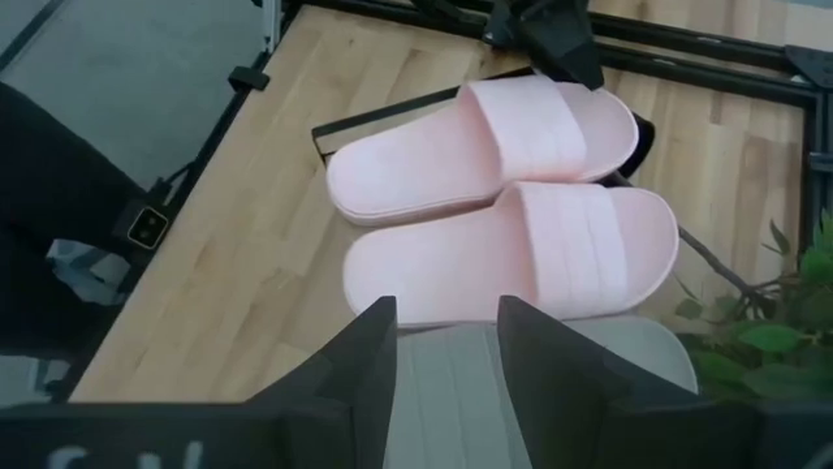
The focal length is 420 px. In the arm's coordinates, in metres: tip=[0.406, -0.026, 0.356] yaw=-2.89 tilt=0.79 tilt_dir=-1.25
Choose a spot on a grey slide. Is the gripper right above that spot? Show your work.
Grey slide: pixel (450, 384)
Spot straight below the gripper: (449, 379)
Error right in the picture: about 0.001 m
Error up in the picture: about -0.003 m
Picture right, in the arm's axes = (cos(yaw), sin(yaw)) = (cos(-2.89), sin(-2.89)) = (-0.969, -0.249)
Picture up, in the arm's axes = (-sin(yaw), cos(yaw)) = (0.249, -0.969)
Move = error right * picture right + error up * picture up = 0.001 * (-0.969, -0.249) + (-0.003) * (0.249, -0.969) = (-0.002, 0.003) m
Goal = tip + move = (0.406, -0.026) + (-0.002, 0.003) = (0.404, -0.023) m
Length of the move = sqrt((-0.002)^2 + 0.003^2) = 0.004 m
Lined up (within 0.02 m)? 0.004 < 0.02, so yes
